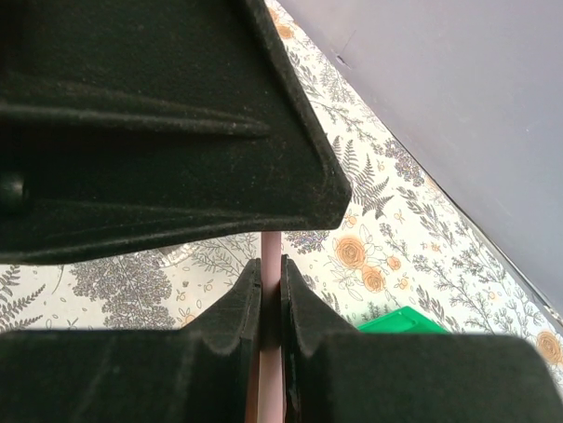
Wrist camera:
### Distance between the point at <263, 59> and the point at <8, 319> please
Give it in cm. Digits only.
36.1

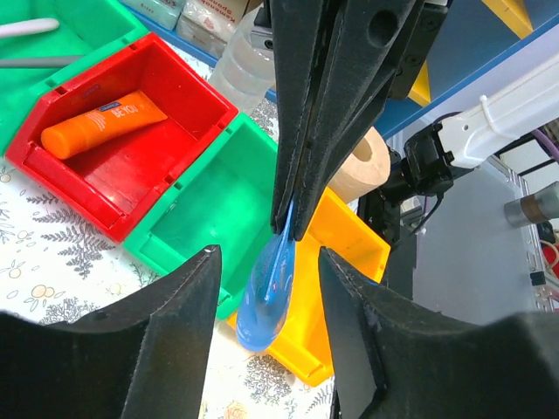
### Distance between the point at <305, 92> and the point at <95, 104> please
Give it in cm. Digits only.
29.8

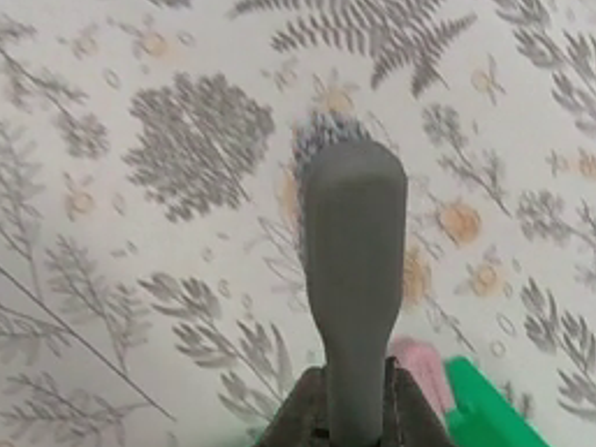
### Distance between the point at <355, 311> and the point at <413, 128> please
Give it in cm. Digits only.
30.7

